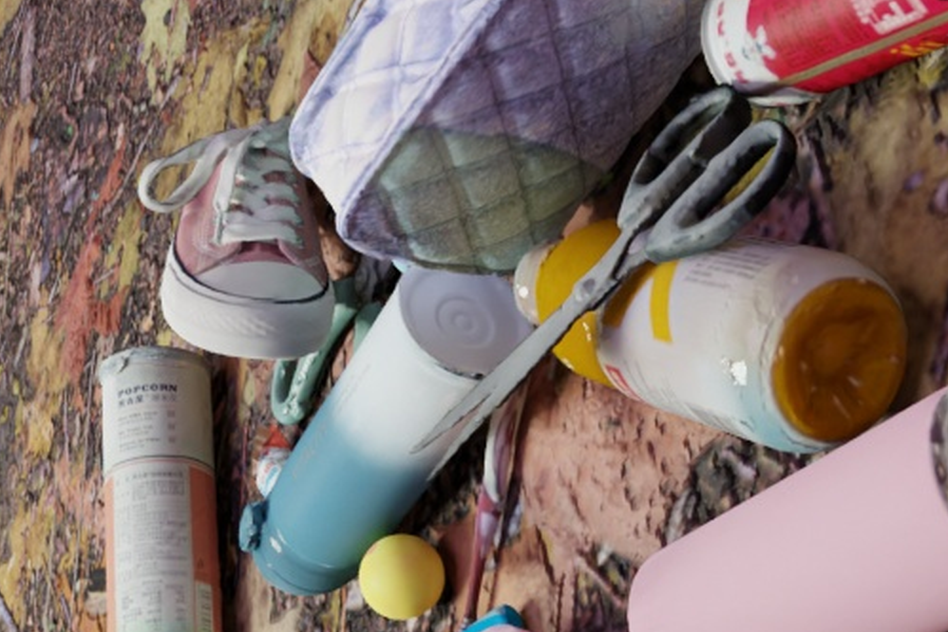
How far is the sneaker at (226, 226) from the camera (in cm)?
93.1
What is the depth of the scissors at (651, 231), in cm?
60.2
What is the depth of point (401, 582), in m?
0.800
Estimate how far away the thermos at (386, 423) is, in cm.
81.1
